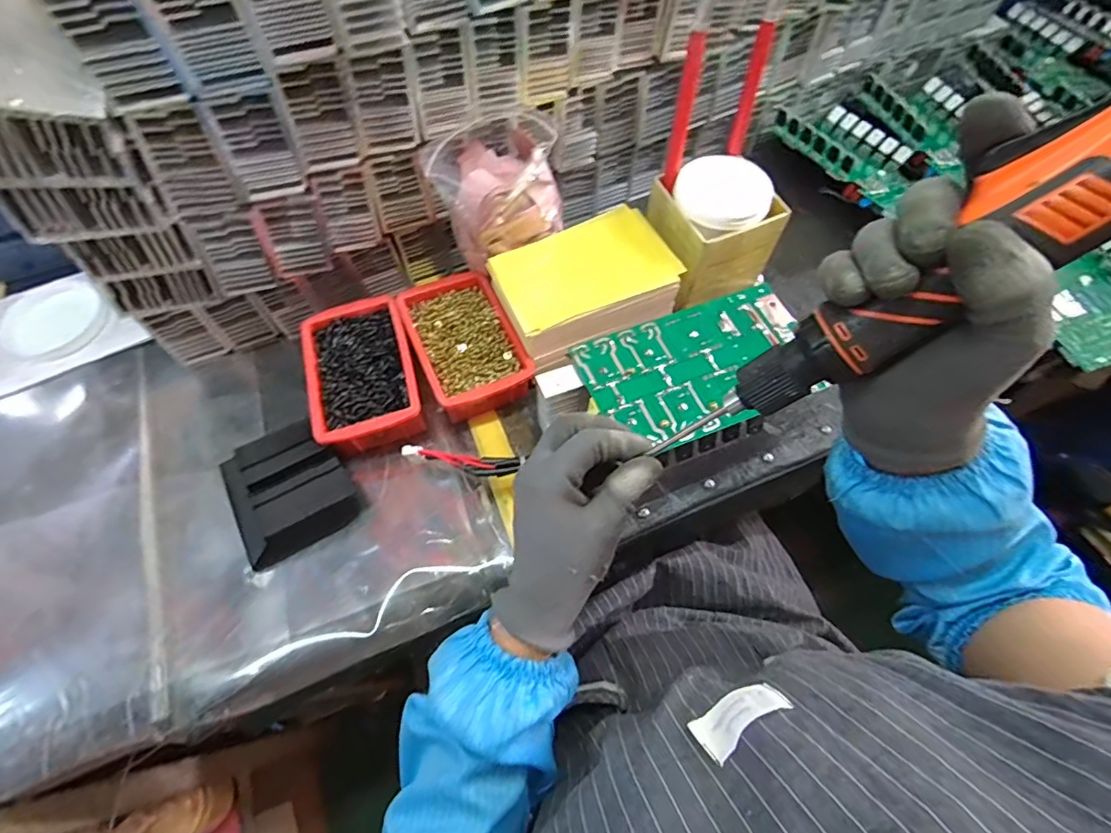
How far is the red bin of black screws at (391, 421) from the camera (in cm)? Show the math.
Edge pixels: (344, 304), (373, 450)
Physical size: about 15.2 cm
Size in pixels = sqrt((373 - 344)^2 + (450 - 304)^2) = 149 px
Focal length: about 500 px
Depth = focal length * physical size / size in pixels = 500 * 15.2 / 149 = 51.0 cm
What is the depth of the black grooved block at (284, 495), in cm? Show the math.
Edge pixels: (239, 533), (351, 474)
Physical size: about 11.8 cm
Size in pixels = sqrt((351 - 239)^2 + (533 - 474)^2) = 127 px
Depth = focal length * physical size / size in pixels = 500 * 11.8 / 127 = 46.5 cm
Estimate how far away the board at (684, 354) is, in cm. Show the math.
Edge pixels: (591, 399), (796, 324)
Physical size: about 19.7 cm
Size in pixels = sqrt((796 - 591)^2 + (399 - 324)^2) = 218 px
Depth = focal length * physical size / size in pixels = 500 * 19.7 / 218 = 45.2 cm
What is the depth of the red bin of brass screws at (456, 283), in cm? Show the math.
Edge pixels: (436, 280), (495, 410)
Physical size: about 14.9 cm
Size in pixels = sqrt((495 - 436)^2 + (410 - 280)^2) = 143 px
Depth = focal length * physical size / size in pixels = 500 * 14.9 / 143 = 52.1 cm
